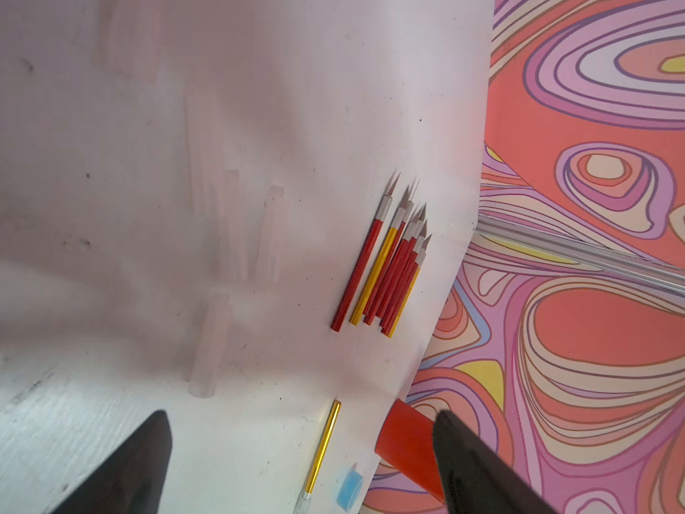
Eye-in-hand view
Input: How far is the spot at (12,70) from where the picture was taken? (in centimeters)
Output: 6.4 cm
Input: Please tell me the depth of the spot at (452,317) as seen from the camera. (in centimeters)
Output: 84.0 cm
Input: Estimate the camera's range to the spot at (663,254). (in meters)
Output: 0.725 m
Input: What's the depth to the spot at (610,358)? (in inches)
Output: 28.8 in
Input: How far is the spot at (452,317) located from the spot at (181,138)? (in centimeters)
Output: 82.0 cm
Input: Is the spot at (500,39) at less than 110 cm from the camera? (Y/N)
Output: Y
